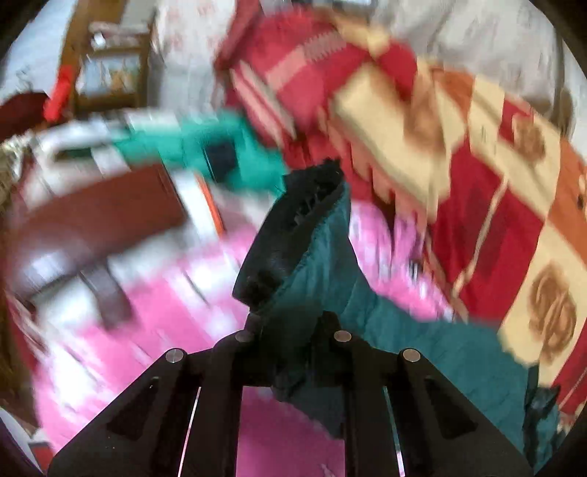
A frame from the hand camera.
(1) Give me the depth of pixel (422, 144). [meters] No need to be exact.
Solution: 0.22 m
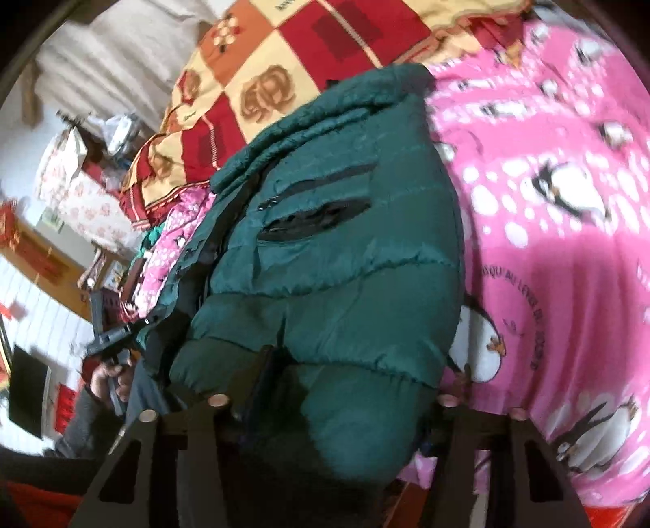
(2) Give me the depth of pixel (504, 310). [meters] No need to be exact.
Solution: 0.10 m
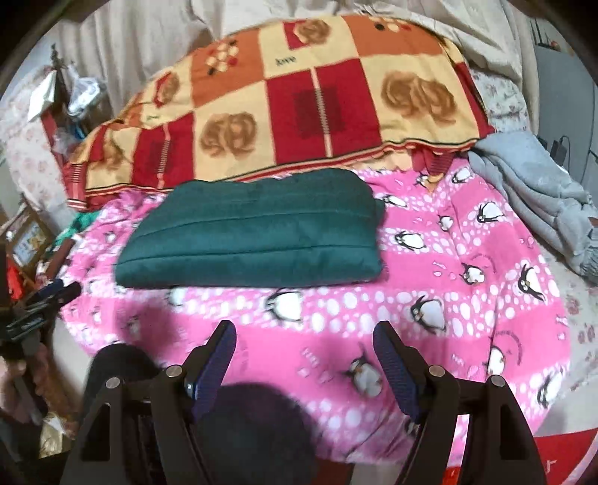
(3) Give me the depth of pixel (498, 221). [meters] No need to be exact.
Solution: 0.25 m
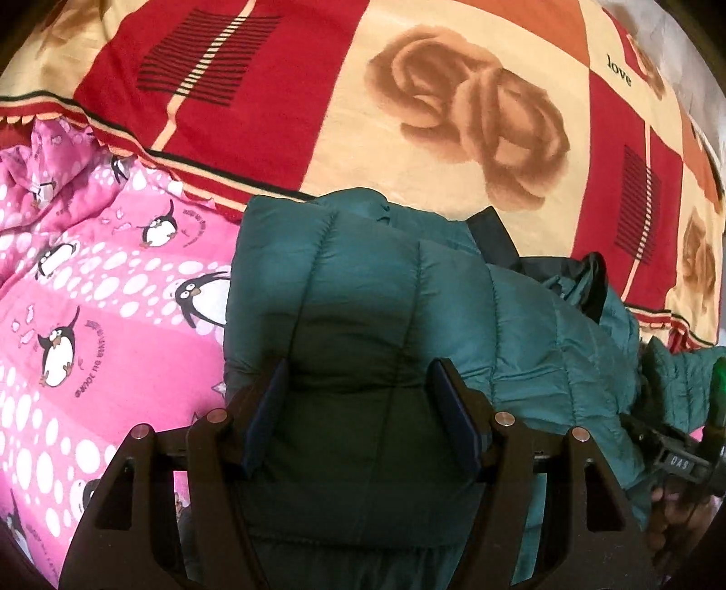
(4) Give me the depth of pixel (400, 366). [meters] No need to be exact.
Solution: 0.11 m
